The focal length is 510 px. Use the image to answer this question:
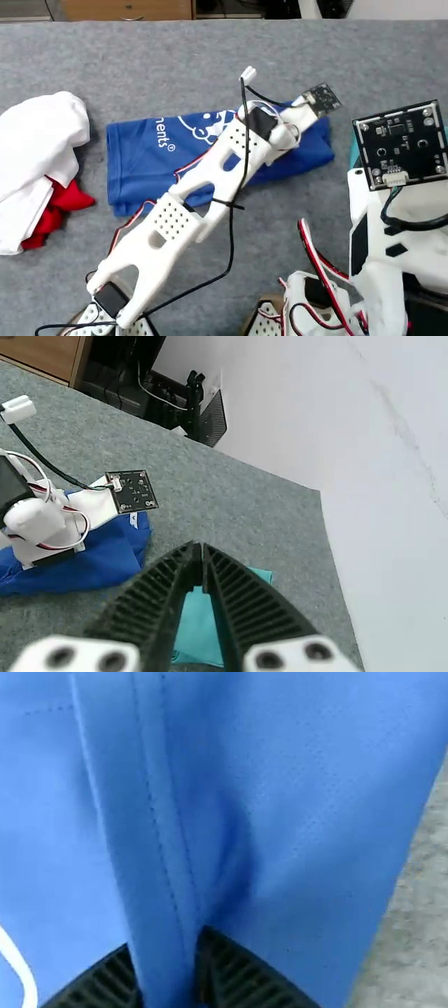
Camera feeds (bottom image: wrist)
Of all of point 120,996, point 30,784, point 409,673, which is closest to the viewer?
point 120,996

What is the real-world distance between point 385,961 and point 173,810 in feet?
0.28

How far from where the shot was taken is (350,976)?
0.14 meters

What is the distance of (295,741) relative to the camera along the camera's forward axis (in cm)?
13.2

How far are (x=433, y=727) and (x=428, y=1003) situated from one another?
0.08 m

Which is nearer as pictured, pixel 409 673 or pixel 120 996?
pixel 120 996

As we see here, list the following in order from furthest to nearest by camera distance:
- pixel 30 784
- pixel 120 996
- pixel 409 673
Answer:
pixel 30 784
pixel 409 673
pixel 120 996

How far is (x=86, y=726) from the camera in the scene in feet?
0.35

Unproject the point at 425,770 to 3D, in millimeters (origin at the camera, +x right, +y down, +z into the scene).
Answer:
(51, -18, 133)

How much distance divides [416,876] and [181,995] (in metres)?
0.08

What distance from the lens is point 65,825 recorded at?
16.2 cm

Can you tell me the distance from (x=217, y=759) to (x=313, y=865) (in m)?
0.04

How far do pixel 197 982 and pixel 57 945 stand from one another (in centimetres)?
6.4

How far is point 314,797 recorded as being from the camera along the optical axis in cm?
13.4

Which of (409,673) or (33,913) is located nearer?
(409,673)

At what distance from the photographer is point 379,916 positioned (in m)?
0.14

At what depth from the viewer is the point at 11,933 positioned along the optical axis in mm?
169

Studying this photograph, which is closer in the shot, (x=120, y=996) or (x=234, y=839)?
(x=120, y=996)

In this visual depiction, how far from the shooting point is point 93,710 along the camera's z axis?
107 millimetres

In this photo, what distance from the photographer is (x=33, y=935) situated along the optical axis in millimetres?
167

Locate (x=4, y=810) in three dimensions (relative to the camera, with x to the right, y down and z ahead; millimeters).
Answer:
(-73, -10, 166)

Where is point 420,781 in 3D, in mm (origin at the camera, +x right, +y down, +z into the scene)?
(50, -15, 134)

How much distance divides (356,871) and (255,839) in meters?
0.03
